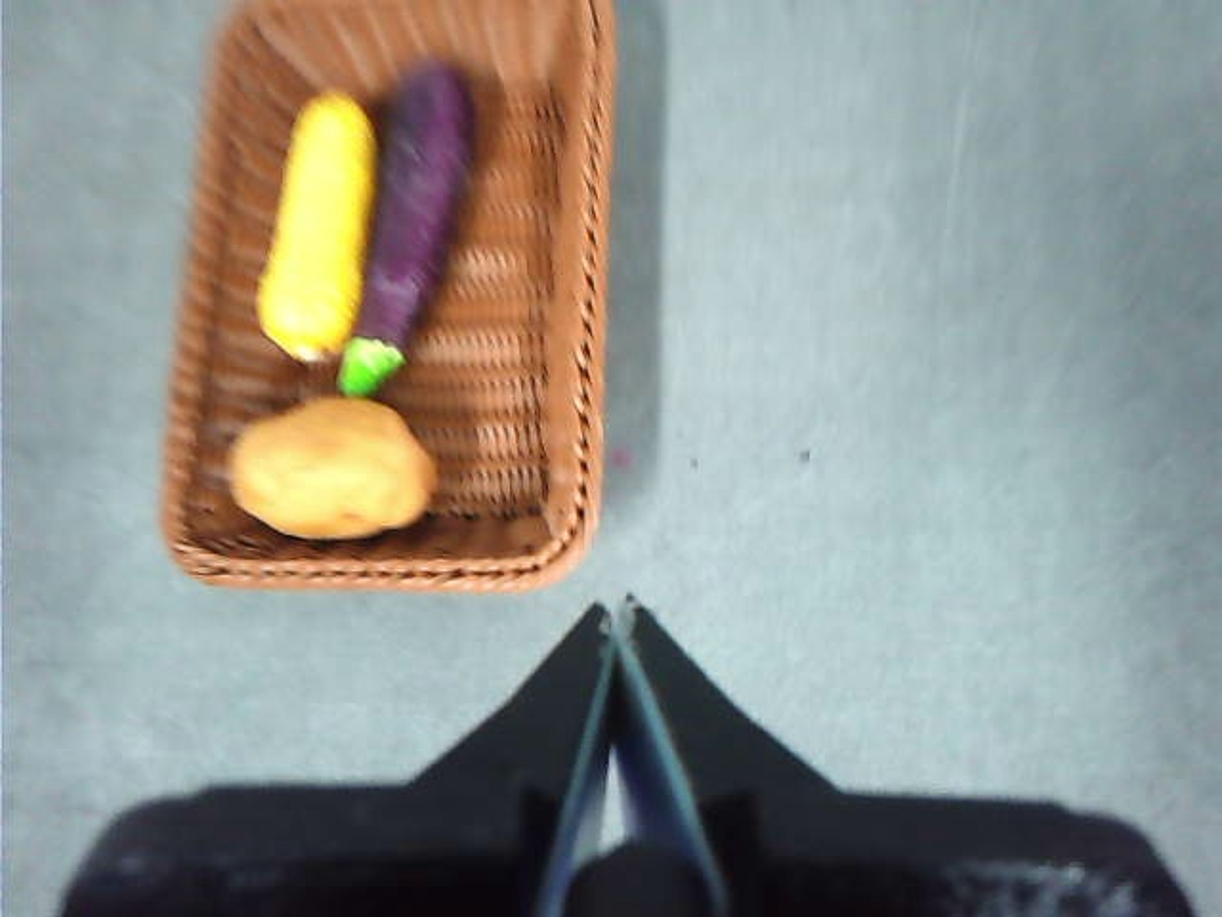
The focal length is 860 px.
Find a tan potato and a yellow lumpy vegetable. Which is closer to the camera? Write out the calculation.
Tan potato: at (329, 470), depth ≈ 35.6 cm
Yellow lumpy vegetable: at (321, 220), depth ≈ 39.9 cm
Depths: 35.6 < 39.9
Closer to the camera: tan potato
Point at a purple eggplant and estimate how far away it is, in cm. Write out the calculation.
Pixel: (413, 213)
Endpoints: (382, 384), (442, 63)
Apparent span = √((442 − 382)² + (384 − 63)²) = 327 px
True span ≈ 15.4 cm
Distance from the camera = focal length × true span / apparent span = 860 × 15.4 / 327 = 40.5 cm
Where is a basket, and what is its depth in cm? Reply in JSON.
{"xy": [554, 287], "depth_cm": 41.6}
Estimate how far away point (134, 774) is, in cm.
42.3
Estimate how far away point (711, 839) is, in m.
0.07
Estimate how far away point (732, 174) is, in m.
0.43
